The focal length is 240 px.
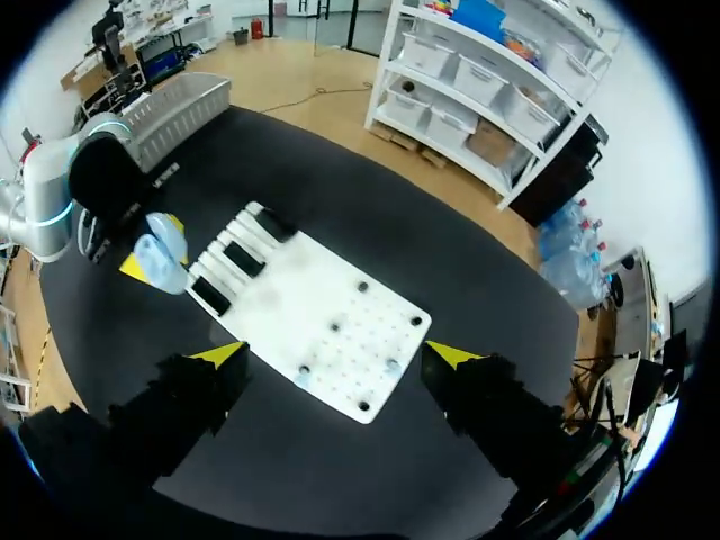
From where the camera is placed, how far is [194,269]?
27.2 cm

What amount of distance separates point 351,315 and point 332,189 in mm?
191

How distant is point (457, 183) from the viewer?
56.28 inches

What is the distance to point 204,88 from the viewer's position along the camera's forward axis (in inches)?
15.69

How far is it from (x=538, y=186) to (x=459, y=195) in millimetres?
604

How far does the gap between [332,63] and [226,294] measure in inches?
114.54

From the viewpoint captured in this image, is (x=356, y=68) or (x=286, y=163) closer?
(x=286, y=163)

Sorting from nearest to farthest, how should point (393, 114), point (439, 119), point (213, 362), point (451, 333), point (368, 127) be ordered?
point (213, 362), point (451, 333), point (439, 119), point (393, 114), point (368, 127)

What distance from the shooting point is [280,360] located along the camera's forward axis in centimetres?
24.7

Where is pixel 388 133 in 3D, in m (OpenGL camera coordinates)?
(0.302, 0.913, -1.486)

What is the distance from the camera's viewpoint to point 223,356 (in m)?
0.08

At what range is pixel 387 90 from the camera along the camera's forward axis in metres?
1.18

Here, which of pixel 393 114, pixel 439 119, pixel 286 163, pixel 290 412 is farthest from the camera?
pixel 393 114

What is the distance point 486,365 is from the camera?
69mm

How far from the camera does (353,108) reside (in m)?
1.64

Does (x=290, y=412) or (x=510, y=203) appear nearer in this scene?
(x=290, y=412)

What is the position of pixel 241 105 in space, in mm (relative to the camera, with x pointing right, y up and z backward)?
(-880, 1329, -1542)

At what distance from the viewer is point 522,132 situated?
2.910 ft

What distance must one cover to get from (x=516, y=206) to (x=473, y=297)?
5.217 ft

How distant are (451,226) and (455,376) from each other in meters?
0.32

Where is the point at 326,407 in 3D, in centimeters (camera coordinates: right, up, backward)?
(-2.2, -16.7, -23.6)

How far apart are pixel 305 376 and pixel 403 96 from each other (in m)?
1.50

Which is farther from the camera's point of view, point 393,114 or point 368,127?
point 368,127
